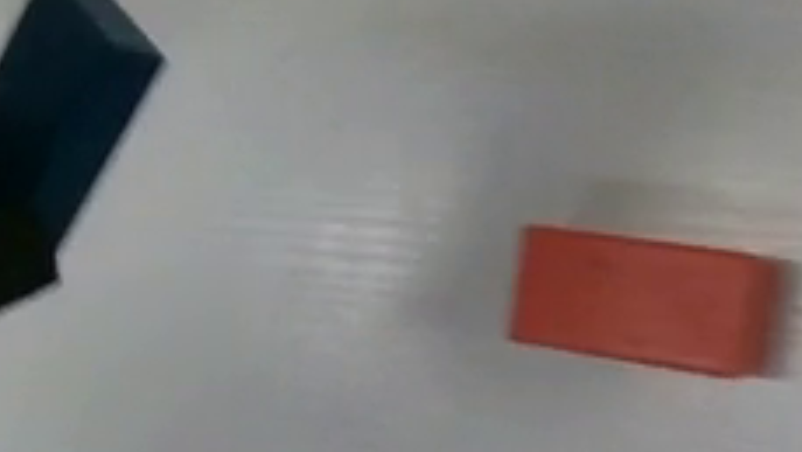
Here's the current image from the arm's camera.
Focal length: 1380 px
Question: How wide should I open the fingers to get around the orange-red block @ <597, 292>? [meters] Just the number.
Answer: 0.029

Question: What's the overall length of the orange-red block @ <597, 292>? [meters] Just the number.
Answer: 0.063

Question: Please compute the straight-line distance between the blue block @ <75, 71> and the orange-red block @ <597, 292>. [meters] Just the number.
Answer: 0.136

